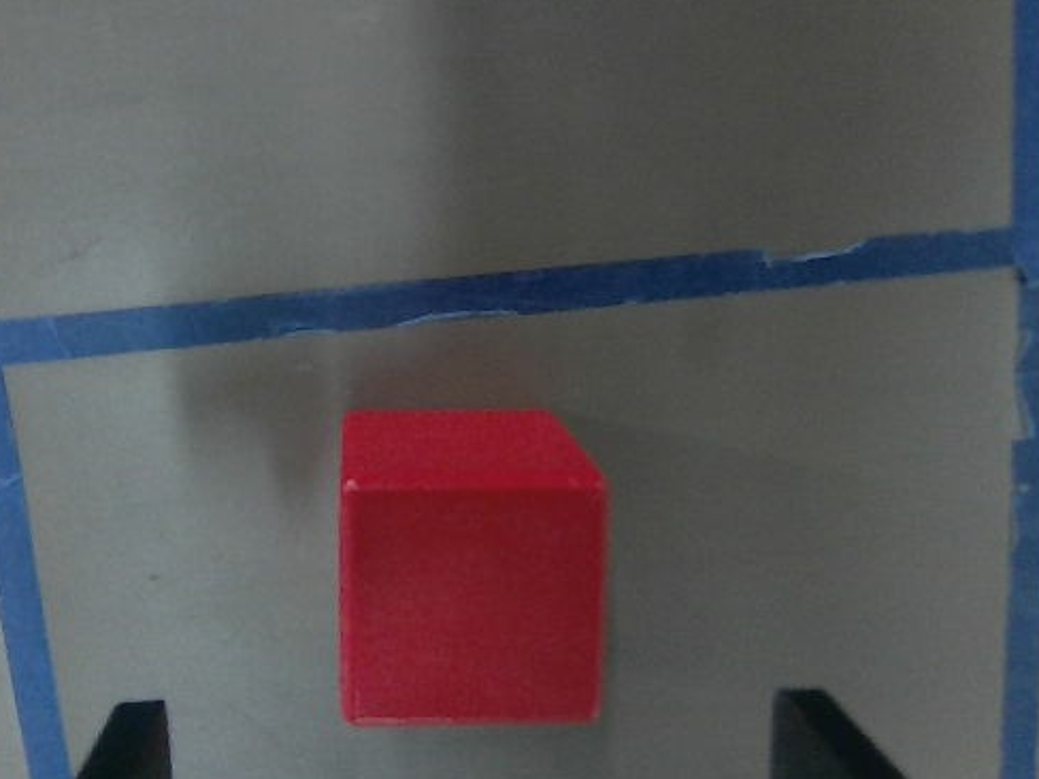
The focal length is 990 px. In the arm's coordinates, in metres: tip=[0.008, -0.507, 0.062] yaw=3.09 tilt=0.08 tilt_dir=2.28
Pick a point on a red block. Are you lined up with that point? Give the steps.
Red block: at (473, 514)
Where the gripper would land: (449, 659)
Error right in the image ≈ 0.005 m
Error up in the image ≈ 0.027 m
Image right, in the arm's axes = (cos(yaw), sin(yaw)) = (cos(3.09), sin(3.09)) = (-0.999, 0.052)
Image up, in the arm's axes = (-sin(yaw), cos(yaw)) = (-0.052, -0.999)
Move = error right × image right + error up × image up = 0.005 × (-0.999, 0.052) + 0.027 × (-0.052, -0.999) = (-0.006, -0.027) m
Goal = tip + move = (0.008, -0.507) + (-0.006, -0.027) = (0.002, -0.534) m
Distance to move = √((-0.006)² + (-0.027)²) = 0.028 m
Lined up (within 0.02 m)? 0.028 ≥ 0.02, so no
